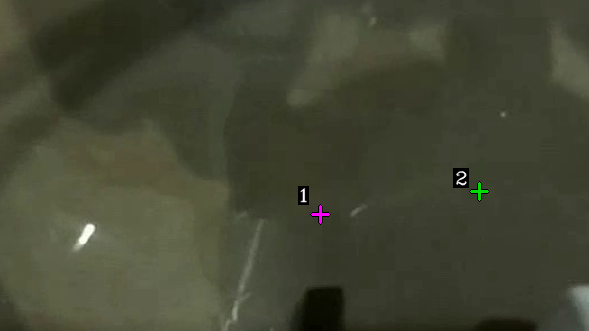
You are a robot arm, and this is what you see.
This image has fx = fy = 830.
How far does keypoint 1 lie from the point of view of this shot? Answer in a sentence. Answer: It's 16.8 centimetres away.
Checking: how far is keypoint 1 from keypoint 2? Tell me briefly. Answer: 3.2 centimetres or so.
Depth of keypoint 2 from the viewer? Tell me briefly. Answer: Depth: 16.3 centimetres.
